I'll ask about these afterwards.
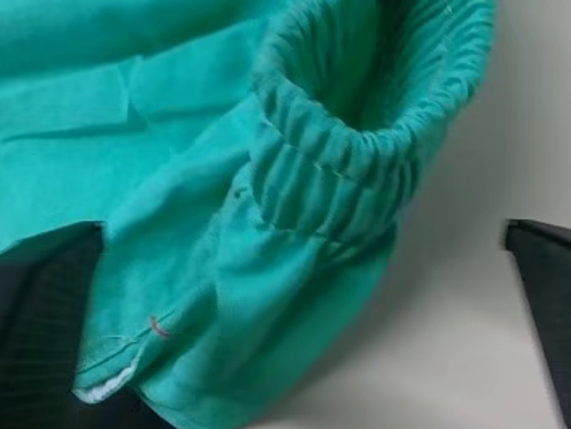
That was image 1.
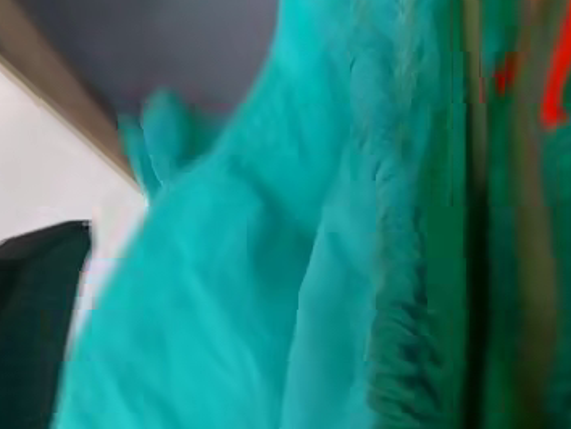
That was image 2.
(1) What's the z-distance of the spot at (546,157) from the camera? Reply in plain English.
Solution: 3.2 in, roughly.
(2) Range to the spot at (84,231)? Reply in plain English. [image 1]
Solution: The depth is 3.7 in.
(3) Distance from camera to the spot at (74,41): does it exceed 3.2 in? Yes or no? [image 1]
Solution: Yes
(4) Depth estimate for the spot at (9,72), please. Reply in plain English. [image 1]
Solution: Depth: 6.3 in.
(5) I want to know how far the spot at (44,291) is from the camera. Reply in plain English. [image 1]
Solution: Estimated at 3.0 in.
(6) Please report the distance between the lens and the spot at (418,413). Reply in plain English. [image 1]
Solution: 5.3 in, roughly.
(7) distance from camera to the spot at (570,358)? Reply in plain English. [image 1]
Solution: The depth is 3.5 in.
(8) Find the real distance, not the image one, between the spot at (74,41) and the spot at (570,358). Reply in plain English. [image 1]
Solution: I'd say 5.2 in.
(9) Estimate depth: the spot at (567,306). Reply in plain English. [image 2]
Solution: It's roughly 3.0 in from the lens.
